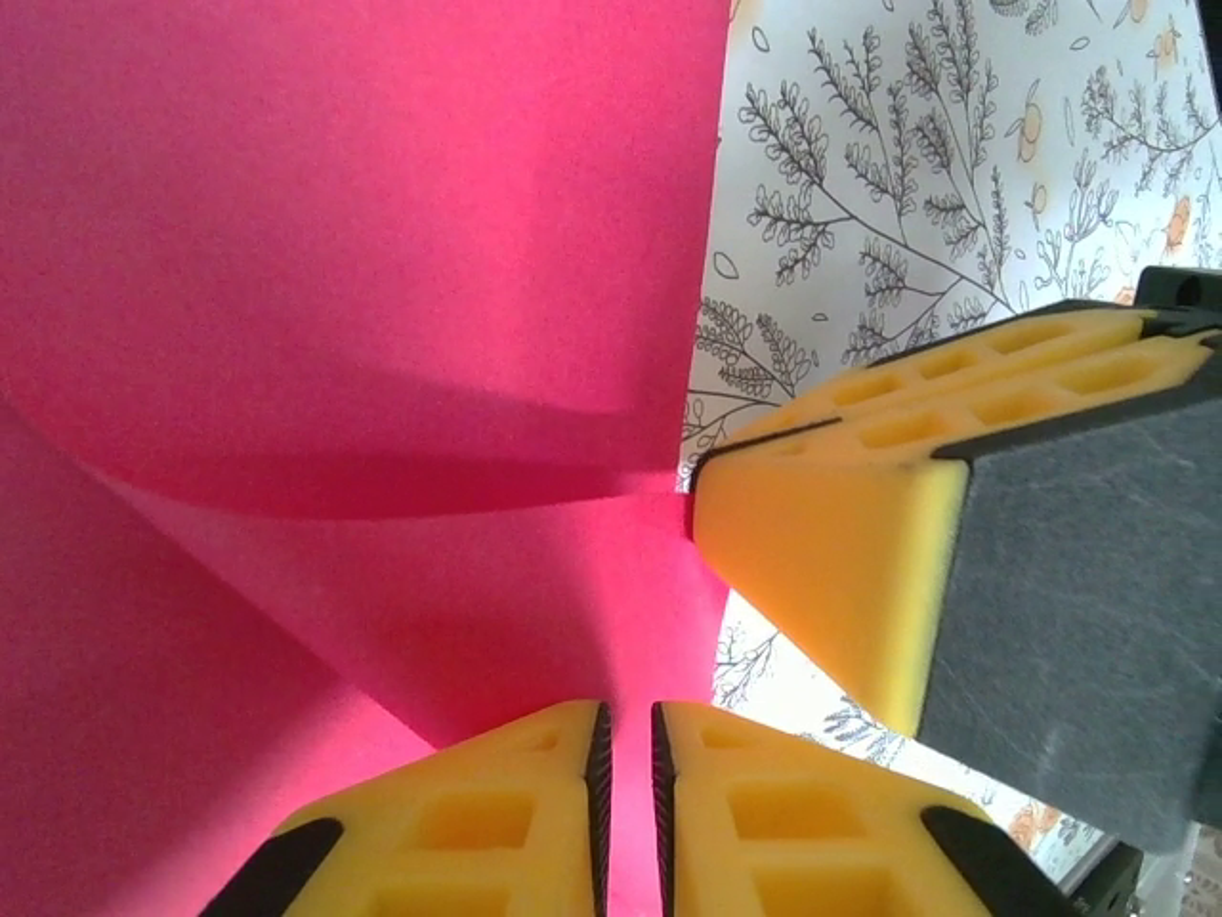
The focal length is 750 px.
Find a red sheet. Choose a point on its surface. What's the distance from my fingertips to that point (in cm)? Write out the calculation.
Where the fingertips would meet: pixel (631, 732), depth: about 9.4 cm
Red sheet: pixel (350, 266), depth: about 9.0 cm
Ahead = object depth - fingertip depth = 9.0 - 9.4 = -0.4 cm
Right of the fingertips: about -3.4 cm
Down from the fingertips: about -5.8 cm
Total distance = sqrt(ahead^2 + right^2 + down^2) = sqrt((-0.4)^2 + (-3.4)^2 + (-5.8)^2) = 6.7 cm
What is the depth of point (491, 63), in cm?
9.5
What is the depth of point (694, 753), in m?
0.07
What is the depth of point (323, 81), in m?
0.08
